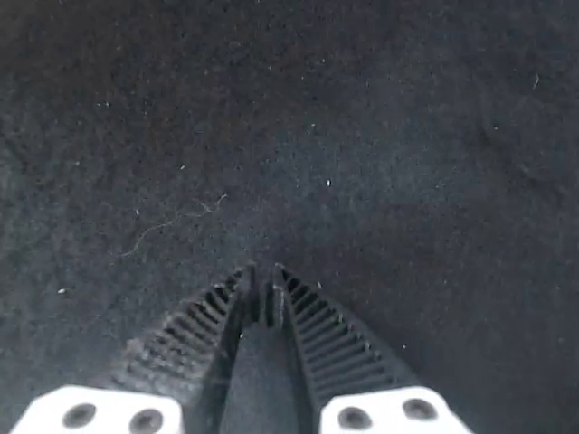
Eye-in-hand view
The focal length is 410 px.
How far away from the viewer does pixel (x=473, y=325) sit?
5.3 in
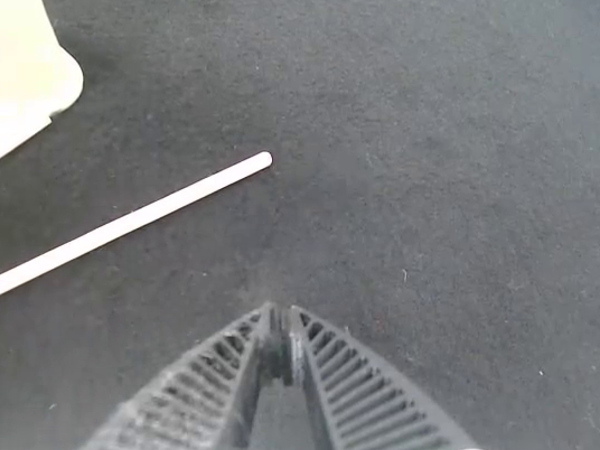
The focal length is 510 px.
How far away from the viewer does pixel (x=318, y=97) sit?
8.4 in
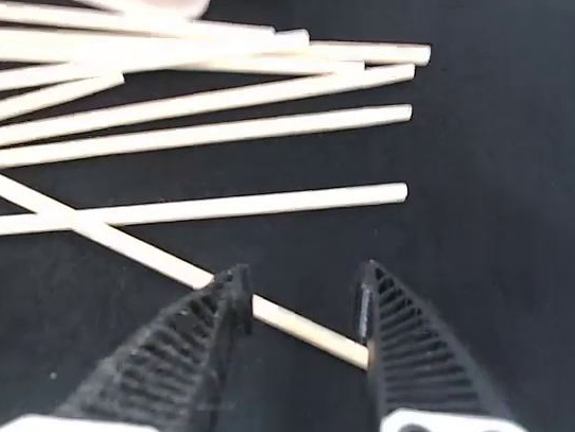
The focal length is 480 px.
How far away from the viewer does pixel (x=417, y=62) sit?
8.1 in
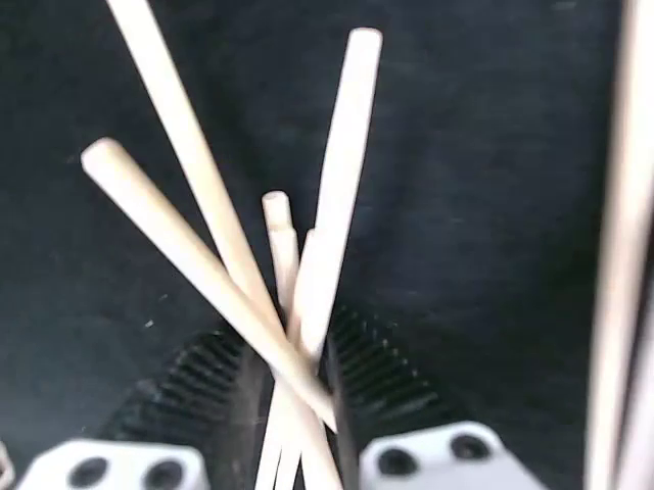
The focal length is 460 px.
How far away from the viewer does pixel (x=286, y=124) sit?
3.8 in
